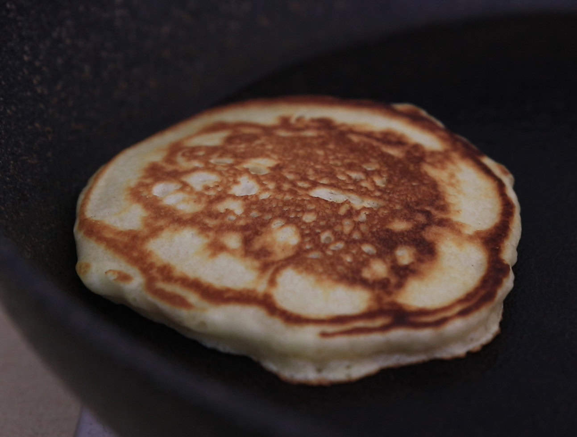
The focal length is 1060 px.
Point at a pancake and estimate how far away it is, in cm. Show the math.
Pixel: (306, 235)
Edge pixels: (78, 218), (514, 249)
Span in pixels = √((514 - 78)² + (249 - 218)²) = 437 px
Actual span ≈ 11.2 cm
Depth = focal length · actual span / span in pixels = 1060 · 11.2 / 437 = 27.2 cm
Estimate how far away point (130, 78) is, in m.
0.357
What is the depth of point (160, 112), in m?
0.362
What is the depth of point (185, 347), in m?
0.254
